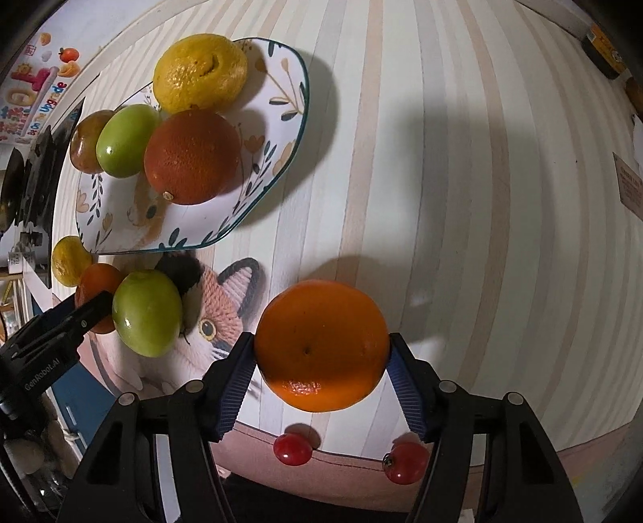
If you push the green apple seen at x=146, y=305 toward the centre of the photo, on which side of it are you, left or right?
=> Left.
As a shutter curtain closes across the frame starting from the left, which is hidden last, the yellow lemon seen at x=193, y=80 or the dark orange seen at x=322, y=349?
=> The dark orange.
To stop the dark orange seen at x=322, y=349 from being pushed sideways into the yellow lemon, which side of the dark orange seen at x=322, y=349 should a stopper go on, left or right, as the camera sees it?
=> Left.
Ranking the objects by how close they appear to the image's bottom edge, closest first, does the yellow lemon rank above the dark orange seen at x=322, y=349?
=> No.
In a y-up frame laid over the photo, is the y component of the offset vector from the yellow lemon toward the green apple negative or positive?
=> Negative.
